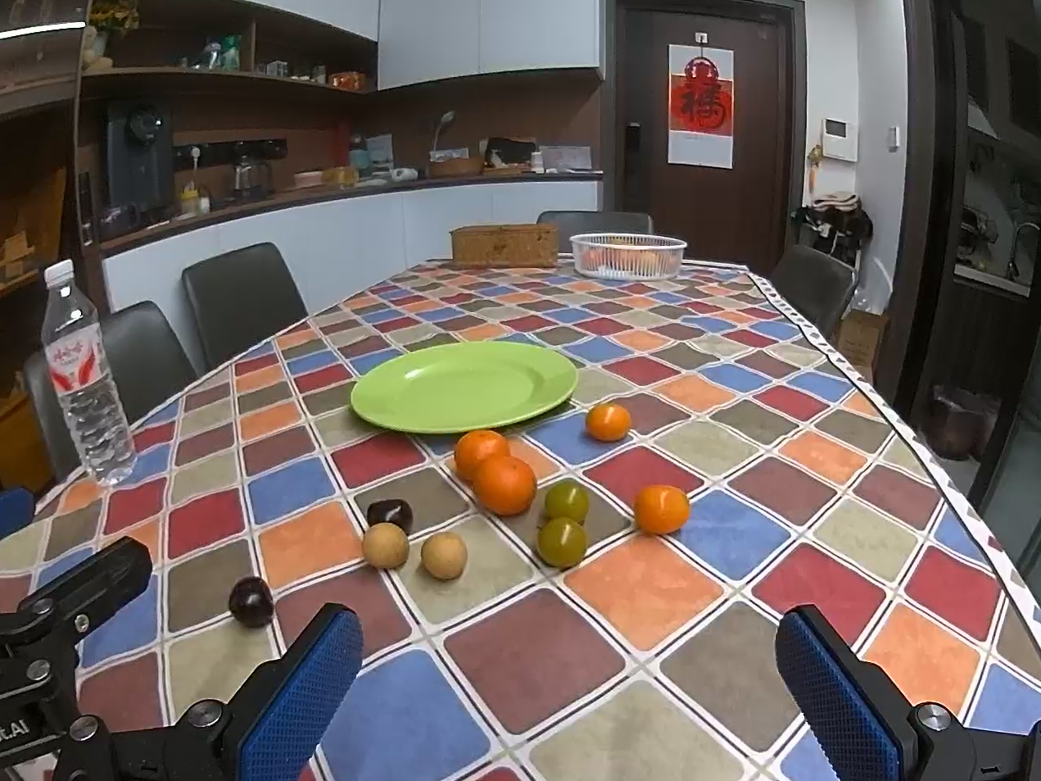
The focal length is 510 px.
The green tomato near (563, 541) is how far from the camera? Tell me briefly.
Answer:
Its depth is about 27.5 centimeters.
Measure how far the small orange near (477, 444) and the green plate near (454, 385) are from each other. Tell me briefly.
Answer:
The distance is about 17.7 centimeters.
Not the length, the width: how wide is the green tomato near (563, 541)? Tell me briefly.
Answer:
2.8 centimeters wide.
